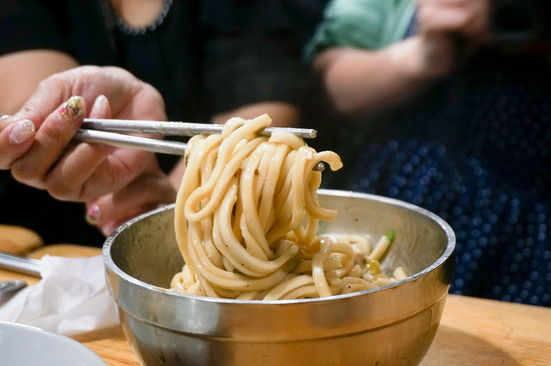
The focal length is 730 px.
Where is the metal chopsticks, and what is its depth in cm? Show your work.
Location: (164, 129)
Endpoints: (76, 134), (314, 136)
Size in the image = √((314 - 76)² + (136 - 134)²) = 238 px
True size ≈ 14.4 cm
Distance = focal length × true size / size in the image = 730 × 14.4 / 238 = 44.2 cm
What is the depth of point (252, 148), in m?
0.40
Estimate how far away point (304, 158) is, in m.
0.39
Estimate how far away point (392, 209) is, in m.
0.47
